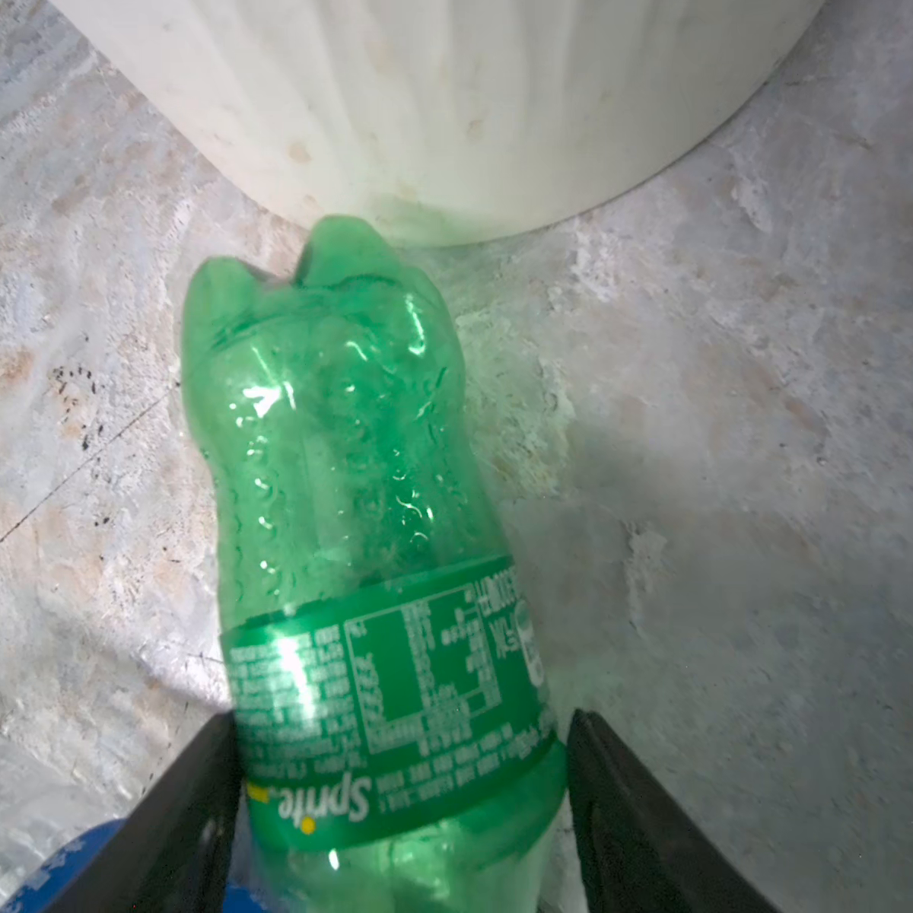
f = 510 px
What advance is still needed to bring the fingertips level with the cream bin seen at (440,103) (cm)? Round it. Answer: 5 cm
wrist camera vertical offset from the gripper's centerline to the cream bin seen at (440,103)
(in cm) Round it. Answer: 10 cm up
